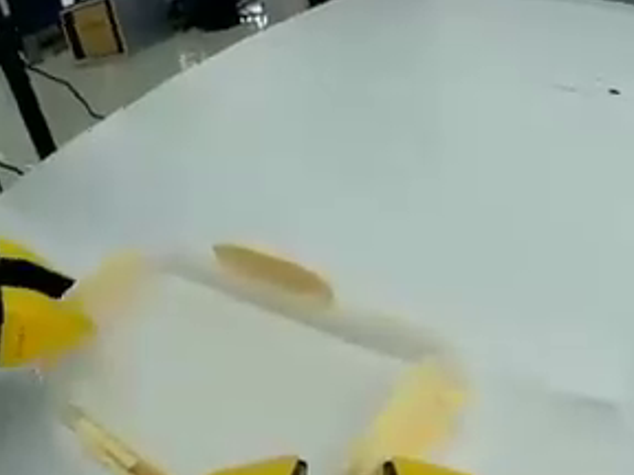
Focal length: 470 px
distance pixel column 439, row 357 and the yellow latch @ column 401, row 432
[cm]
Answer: ~3.7 centimeters
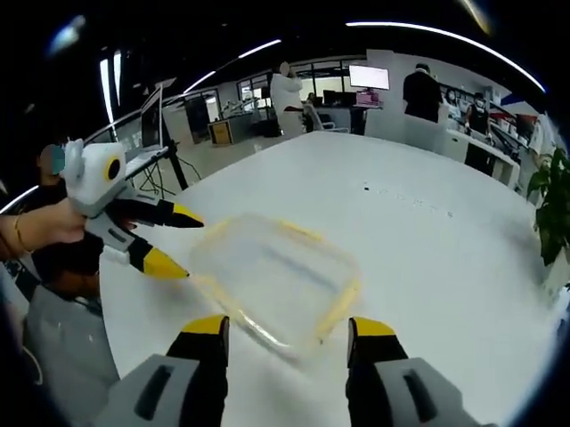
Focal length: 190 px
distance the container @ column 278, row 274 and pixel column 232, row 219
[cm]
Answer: ~17.0 centimeters
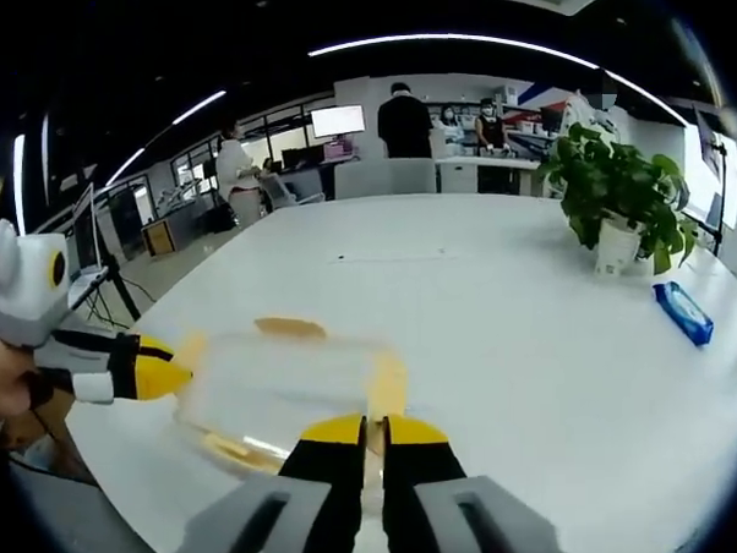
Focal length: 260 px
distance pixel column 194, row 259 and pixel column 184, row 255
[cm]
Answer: ~55.7 centimeters
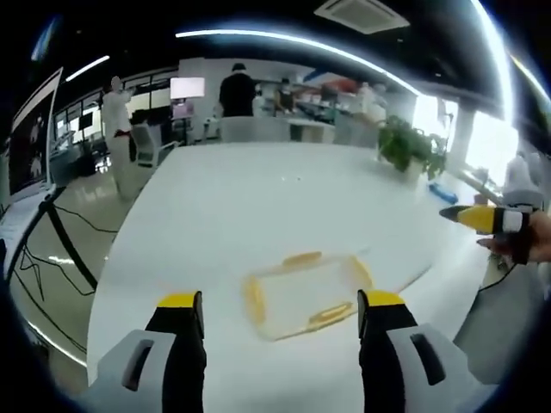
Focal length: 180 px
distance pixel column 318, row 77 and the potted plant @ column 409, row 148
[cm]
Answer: ~464.7 centimeters
